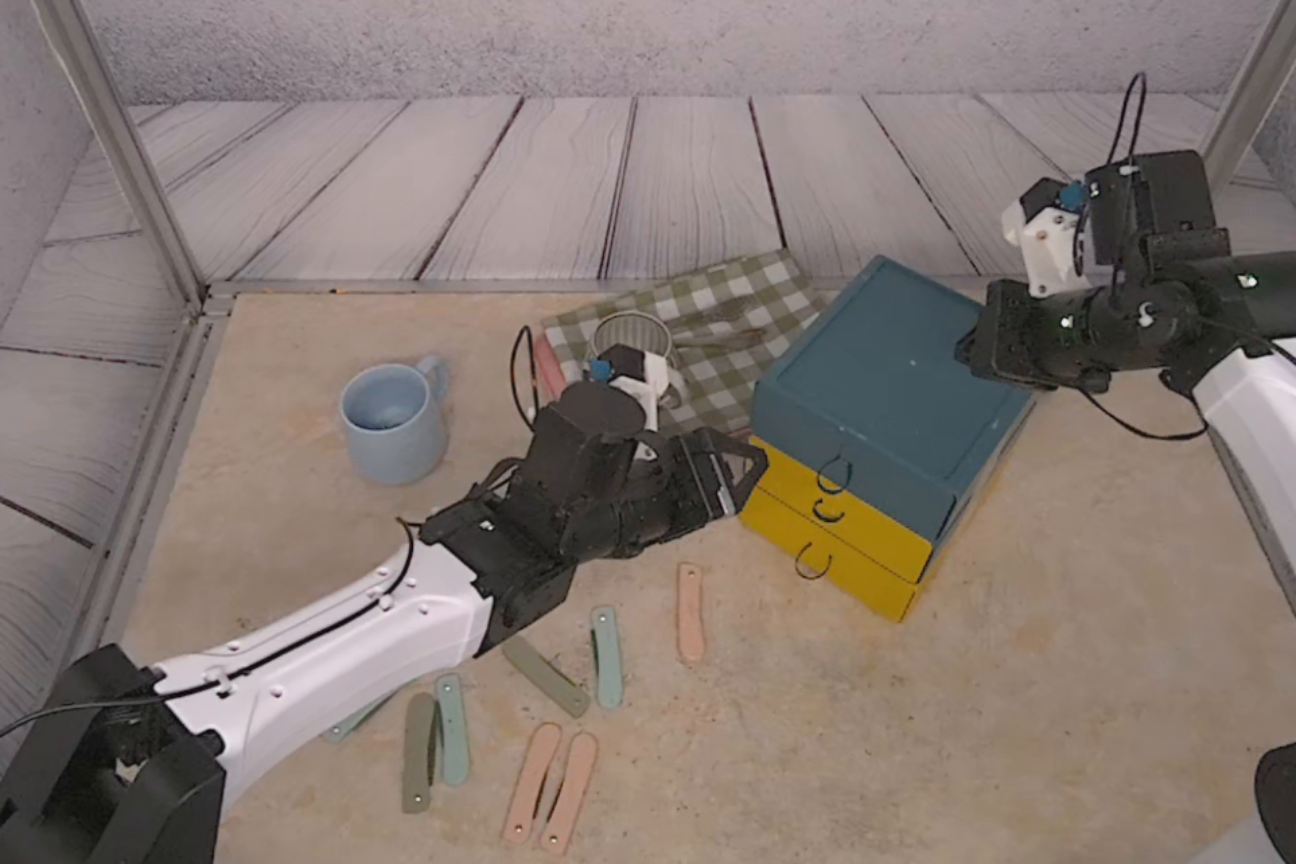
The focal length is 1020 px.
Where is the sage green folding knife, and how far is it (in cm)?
(423, 712), 89.2 cm
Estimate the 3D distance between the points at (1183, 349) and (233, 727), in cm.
50.4
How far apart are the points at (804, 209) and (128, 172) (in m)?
0.76
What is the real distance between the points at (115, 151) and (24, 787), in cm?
79.9
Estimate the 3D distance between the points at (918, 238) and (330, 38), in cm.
70.4
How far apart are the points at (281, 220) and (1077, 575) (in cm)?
94.4
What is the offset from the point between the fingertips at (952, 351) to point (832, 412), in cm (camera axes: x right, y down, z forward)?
-8.6, 4.9, 3.6
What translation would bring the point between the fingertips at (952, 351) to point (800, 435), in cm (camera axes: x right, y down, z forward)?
-11.2, 6.7, 3.4
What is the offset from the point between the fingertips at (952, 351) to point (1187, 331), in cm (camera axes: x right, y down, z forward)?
4.0, -0.9, -25.6
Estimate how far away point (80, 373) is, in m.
1.01
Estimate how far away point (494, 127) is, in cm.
110.8
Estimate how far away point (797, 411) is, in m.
0.83
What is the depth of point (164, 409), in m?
1.17
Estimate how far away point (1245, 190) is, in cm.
109.6
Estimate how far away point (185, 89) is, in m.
1.07
